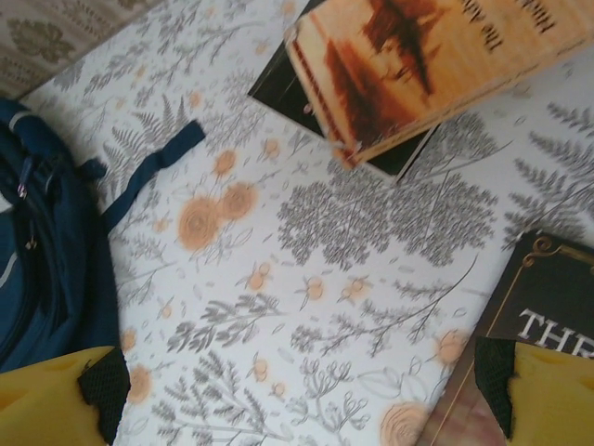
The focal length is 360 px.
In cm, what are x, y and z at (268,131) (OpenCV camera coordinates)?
(-2.5, -7.4, 29.5)

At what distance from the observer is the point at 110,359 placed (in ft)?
0.28

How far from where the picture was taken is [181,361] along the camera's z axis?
0.930ft

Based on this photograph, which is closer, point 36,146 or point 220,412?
point 220,412

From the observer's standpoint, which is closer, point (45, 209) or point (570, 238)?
point (570, 238)

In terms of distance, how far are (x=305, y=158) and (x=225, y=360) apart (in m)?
0.16

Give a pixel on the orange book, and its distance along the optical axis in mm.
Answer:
(426,65), 212 mm

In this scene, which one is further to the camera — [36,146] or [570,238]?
[36,146]

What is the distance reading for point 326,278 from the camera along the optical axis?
24.7 cm

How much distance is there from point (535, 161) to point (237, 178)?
20.9 cm

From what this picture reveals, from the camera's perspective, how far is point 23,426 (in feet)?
0.20

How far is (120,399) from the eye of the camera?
0.09m

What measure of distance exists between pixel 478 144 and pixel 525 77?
0.04m

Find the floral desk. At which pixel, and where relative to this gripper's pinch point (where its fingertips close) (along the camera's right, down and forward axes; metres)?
[353, 232], offset (0.035, -0.029, 0.153)

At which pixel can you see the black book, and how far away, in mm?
(285, 93), 278 mm

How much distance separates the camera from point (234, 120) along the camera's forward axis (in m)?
0.31

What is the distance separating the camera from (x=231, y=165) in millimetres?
304

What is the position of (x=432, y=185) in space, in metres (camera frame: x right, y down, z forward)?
(0.085, -0.024, 0.230)

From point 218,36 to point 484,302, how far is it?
1.054 ft

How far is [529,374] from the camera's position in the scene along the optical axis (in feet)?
0.25
